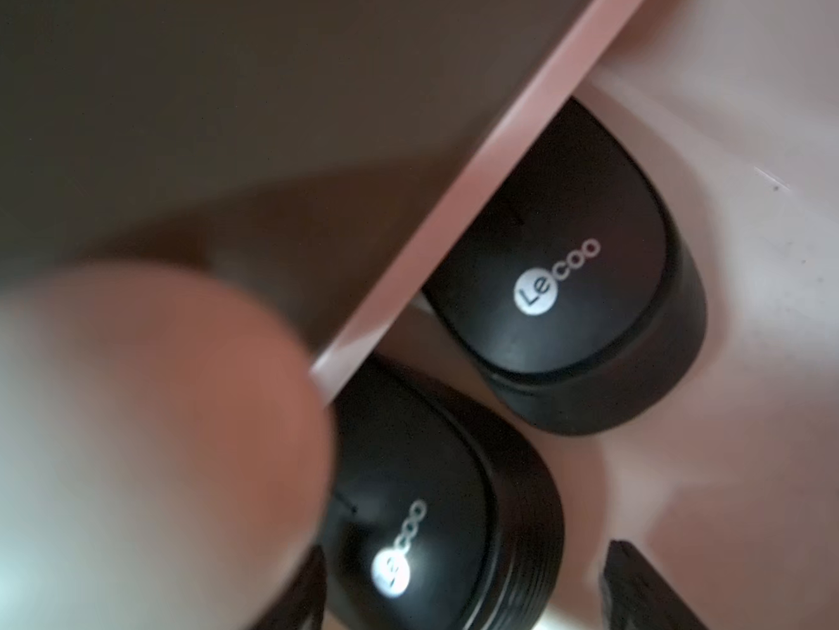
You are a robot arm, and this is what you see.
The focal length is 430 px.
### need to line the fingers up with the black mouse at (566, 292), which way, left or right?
right

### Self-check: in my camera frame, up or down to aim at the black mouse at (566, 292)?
up

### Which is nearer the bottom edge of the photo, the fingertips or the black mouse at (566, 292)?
the fingertips

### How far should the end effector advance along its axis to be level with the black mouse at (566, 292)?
3.4 cm

